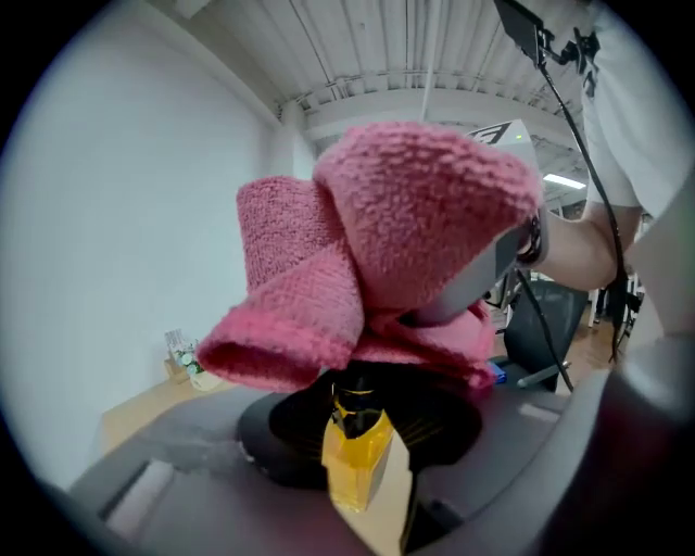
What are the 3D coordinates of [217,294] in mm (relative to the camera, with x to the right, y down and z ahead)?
(-737, 85, 760)

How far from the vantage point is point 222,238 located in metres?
0.799

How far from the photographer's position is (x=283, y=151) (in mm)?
1169

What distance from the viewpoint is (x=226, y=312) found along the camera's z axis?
2.640 feet

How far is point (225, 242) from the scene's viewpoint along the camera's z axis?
0.825 m

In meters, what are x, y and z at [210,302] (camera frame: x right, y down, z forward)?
(-0.745, 0.121, 0.708)

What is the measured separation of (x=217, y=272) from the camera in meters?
0.769

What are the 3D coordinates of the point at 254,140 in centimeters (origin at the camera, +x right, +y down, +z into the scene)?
(-77.7, -112.5, 97.3)

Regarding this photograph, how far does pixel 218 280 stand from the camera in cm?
77.4

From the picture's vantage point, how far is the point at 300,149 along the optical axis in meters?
1.251

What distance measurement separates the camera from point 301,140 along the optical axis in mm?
1263

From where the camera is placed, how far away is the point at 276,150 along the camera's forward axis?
46.45 inches
